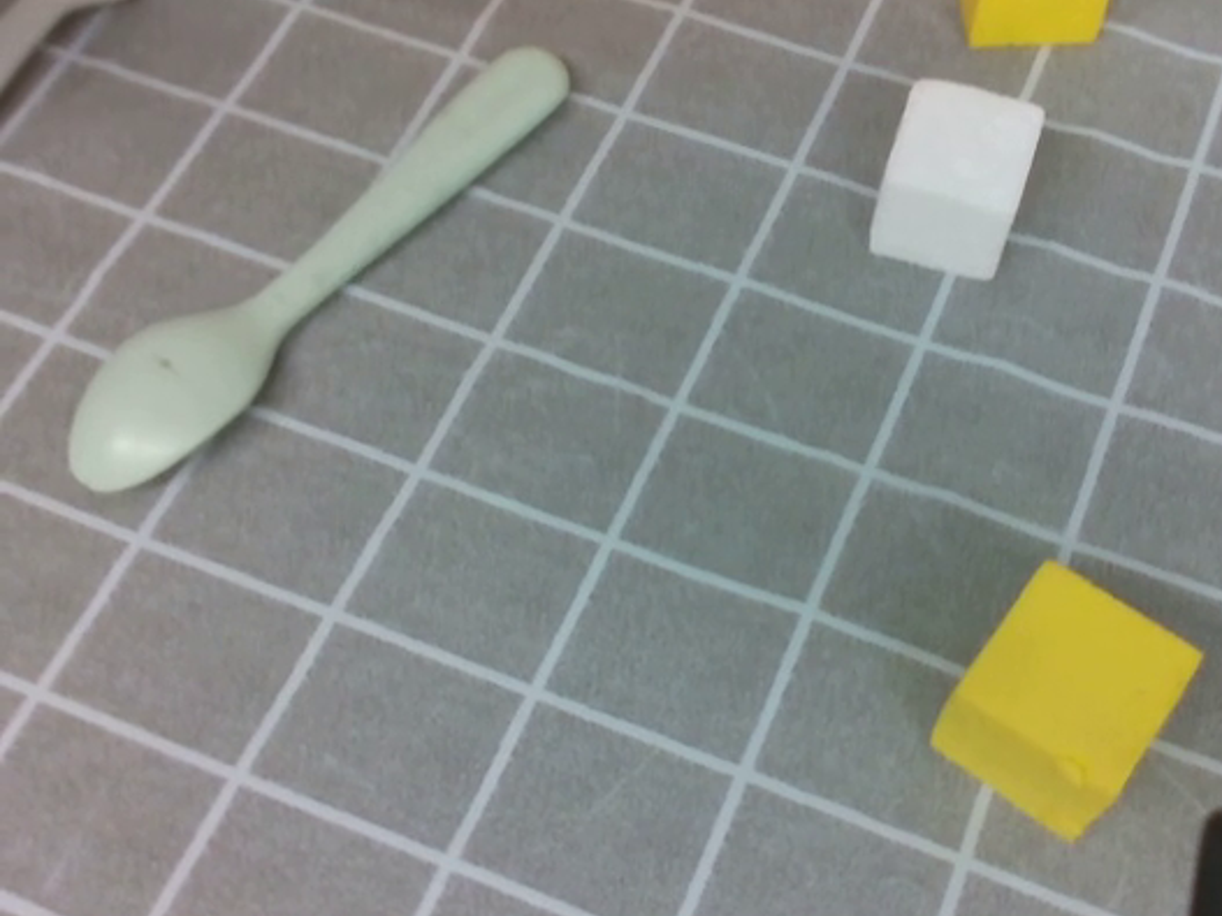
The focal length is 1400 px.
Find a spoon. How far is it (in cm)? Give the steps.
Location: (182, 376)
Opposite edges: (70, 467), (565, 72)
Size in pixels = √((565 - 70)² + (467 - 72)²) = 633 px
Real size ≈ 15.5 cm
Depth = focal length · real size / size in pixels = 1400 · 15.5 / 633 = 34.3 cm
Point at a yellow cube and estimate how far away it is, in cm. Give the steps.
Location: (1074, 685)
Opposite edges: (1002, 794), (1127, 607)
Size in pixels = √((1127 - 1002)² + (794 - 607)²) = 225 px
Real size ≈ 4.6 cm
Depth = focal length · real size / size in pixels = 1400 · 4.6 / 225 = 28.6 cm
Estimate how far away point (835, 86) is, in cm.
37.3
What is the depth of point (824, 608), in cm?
30.7
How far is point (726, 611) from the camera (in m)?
0.31
